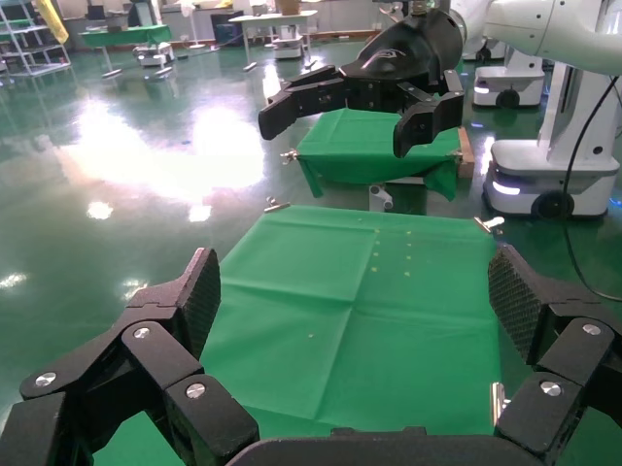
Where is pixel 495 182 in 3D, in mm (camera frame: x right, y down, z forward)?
(888, -246, 2004)

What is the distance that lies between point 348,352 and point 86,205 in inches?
92.56

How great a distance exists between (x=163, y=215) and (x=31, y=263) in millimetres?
672

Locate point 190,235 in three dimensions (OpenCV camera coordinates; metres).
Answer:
(-0.633, 0.013, 2.244)

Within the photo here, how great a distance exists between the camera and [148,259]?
2.073 meters

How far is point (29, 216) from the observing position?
2.458 meters

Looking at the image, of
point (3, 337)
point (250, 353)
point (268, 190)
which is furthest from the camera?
point (268, 190)

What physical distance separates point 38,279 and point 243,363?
68.05 inches

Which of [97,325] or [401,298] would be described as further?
[97,325]

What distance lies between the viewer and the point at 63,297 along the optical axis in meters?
1.850

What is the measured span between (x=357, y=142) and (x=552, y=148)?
99.2cm

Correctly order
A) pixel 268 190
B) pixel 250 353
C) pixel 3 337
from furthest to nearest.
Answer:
pixel 268 190, pixel 3 337, pixel 250 353

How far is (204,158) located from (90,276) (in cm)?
135.4

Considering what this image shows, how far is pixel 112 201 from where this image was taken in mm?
2569

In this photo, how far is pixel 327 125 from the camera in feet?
5.382

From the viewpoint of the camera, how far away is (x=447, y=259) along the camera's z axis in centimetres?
88.4

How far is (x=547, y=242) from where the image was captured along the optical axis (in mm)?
1863

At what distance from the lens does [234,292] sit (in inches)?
31.78

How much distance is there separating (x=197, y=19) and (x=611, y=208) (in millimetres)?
6061

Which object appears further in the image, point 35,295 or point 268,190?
point 268,190

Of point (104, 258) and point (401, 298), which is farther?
point (104, 258)

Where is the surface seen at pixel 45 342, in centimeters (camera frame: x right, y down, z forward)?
(-101.5, 41.9, 163.8)

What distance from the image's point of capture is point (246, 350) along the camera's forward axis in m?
0.689
